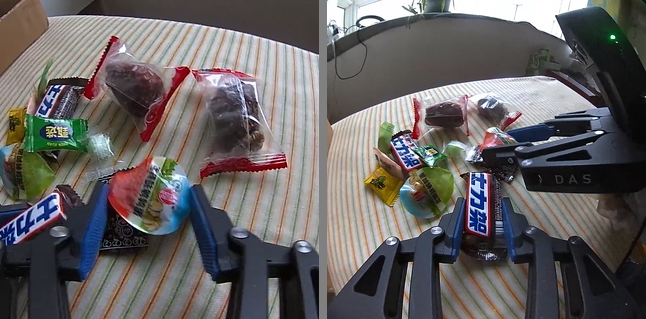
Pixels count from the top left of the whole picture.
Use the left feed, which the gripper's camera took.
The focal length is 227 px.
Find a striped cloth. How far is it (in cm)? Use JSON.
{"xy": [309, 157], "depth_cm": 12.5}
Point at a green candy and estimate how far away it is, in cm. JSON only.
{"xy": [52, 134], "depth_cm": 14.0}
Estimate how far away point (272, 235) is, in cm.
10.5
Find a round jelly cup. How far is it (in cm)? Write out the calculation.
Position in the image: (152, 194)
Opposite edges: (120, 215), (188, 180)
Size in pixels = sqrt((188 - 120)^2 + (215 - 180)^2) = 76 px
Real size: about 4.0 cm
Depth = focal length * real size / size in pixels = 227 * 4.0 / 76 = 11.9 cm
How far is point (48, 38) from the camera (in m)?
0.26
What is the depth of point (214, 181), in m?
0.13
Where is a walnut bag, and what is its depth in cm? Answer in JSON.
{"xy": [236, 117], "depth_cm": 12.3}
